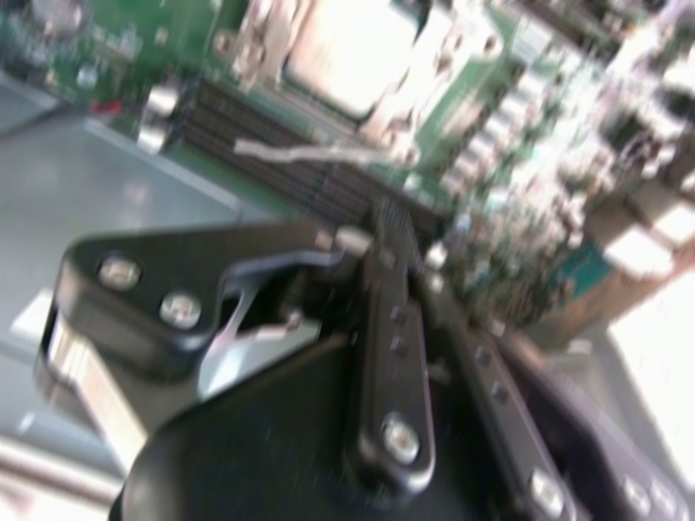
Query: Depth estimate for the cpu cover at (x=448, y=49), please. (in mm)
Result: 166
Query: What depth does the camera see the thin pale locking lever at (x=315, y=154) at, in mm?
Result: 201
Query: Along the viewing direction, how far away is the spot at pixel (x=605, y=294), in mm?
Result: 207
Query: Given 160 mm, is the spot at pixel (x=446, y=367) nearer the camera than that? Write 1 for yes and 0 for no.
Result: 1
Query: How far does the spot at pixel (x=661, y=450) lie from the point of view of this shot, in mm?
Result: 152
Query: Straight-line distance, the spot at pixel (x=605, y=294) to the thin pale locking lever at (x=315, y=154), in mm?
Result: 155
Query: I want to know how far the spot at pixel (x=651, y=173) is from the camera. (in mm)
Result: 178
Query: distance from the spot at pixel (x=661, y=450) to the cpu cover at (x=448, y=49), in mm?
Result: 168
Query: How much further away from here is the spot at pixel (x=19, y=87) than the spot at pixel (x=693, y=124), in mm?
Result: 32
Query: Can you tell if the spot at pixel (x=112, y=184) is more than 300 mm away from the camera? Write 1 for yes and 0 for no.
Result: 0
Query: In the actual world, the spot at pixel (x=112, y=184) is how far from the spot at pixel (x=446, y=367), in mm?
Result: 164
